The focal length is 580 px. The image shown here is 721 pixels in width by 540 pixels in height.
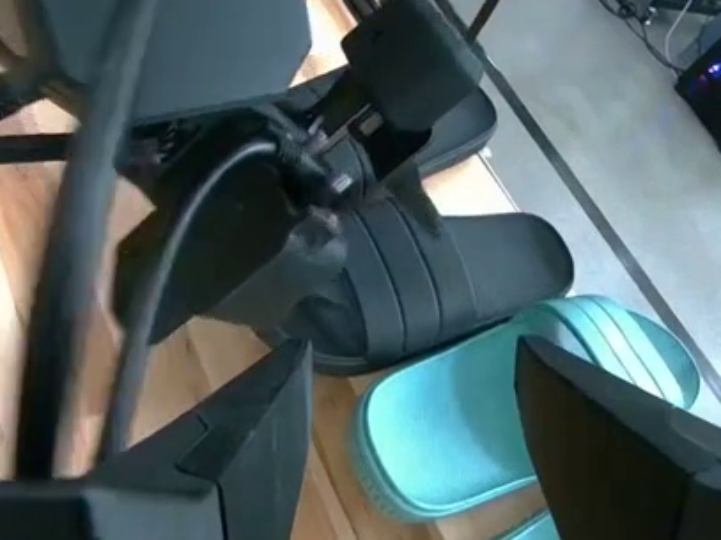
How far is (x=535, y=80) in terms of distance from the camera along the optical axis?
7.739 ft

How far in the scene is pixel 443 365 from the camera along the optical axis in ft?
1.086

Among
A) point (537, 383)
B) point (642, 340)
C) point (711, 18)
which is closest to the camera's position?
point (537, 383)

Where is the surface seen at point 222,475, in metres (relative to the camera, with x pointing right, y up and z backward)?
(-0.014, -0.021, -0.061)

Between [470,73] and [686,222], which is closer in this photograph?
[470,73]

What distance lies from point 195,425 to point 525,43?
272.3cm

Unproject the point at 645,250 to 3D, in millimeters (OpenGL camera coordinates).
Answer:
(1026, 70, -2056)

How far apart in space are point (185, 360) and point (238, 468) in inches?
12.21

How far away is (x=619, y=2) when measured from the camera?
3015mm

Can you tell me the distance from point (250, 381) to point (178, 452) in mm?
22

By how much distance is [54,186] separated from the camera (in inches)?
15.20

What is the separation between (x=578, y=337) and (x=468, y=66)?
179 mm

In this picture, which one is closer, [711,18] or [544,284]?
[544,284]

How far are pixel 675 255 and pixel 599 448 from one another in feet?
7.619

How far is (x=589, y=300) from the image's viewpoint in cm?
36.8

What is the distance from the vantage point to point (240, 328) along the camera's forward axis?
1.250 feet

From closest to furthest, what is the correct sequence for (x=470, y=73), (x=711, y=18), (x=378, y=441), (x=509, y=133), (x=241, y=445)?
(x=241, y=445), (x=470, y=73), (x=378, y=441), (x=509, y=133), (x=711, y=18)

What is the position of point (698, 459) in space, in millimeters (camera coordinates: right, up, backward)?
(37, -21, -63)

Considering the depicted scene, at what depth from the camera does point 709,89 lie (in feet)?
8.669

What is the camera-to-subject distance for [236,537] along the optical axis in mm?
65

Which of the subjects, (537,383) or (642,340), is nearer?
(537,383)

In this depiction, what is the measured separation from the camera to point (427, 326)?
33.4cm
